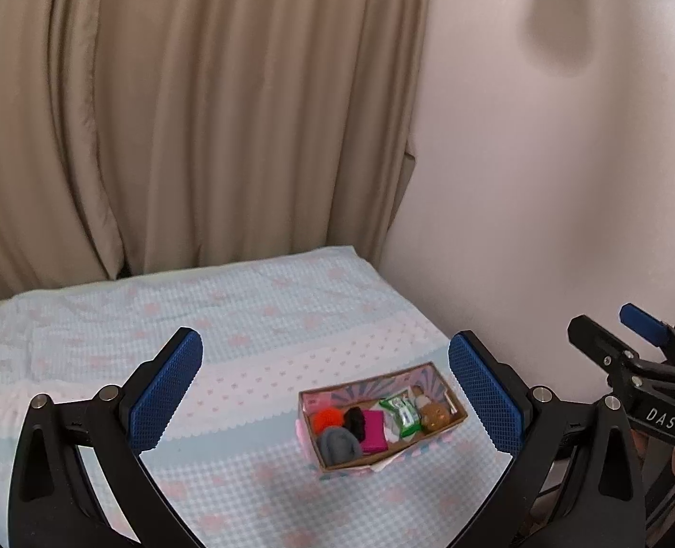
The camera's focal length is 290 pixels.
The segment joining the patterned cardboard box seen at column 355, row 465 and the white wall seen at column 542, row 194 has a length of 0.760 m.
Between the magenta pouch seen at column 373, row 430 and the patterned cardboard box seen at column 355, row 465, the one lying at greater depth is the magenta pouch.
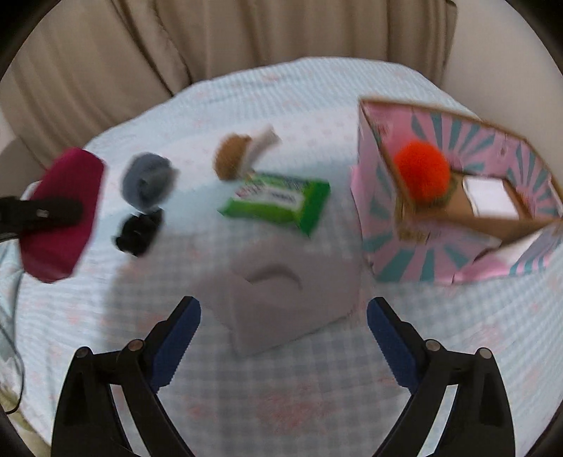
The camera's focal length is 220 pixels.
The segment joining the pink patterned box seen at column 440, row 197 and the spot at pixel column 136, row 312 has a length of 0.339 m.
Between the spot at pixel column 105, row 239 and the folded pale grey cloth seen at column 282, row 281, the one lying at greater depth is the spot at pixel column 105, row 239.
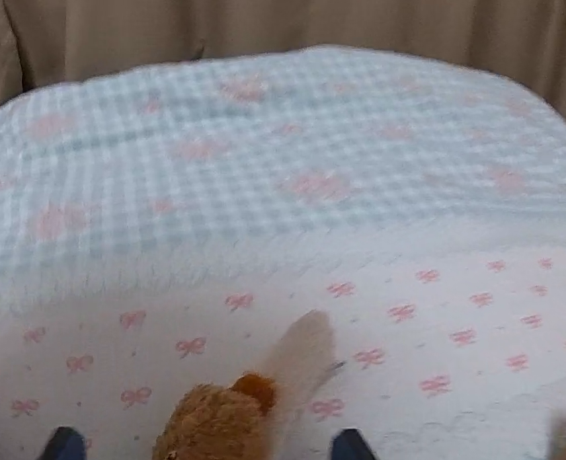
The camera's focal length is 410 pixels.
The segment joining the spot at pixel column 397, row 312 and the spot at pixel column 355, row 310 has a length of 0.025 m.
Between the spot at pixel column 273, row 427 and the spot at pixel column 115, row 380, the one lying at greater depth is the spot at pixel column 115, row 380.
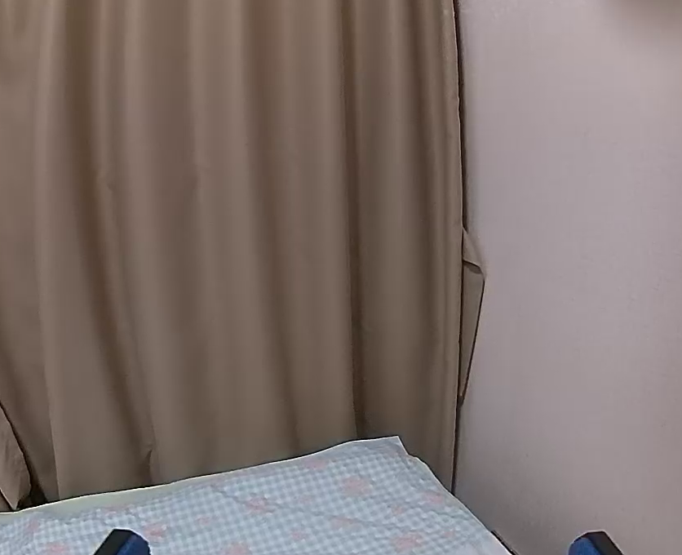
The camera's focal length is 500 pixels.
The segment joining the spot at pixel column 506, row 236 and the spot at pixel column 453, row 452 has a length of 0.542 m.
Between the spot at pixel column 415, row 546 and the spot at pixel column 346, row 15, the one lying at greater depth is the spot at pixel column 346, row 15.
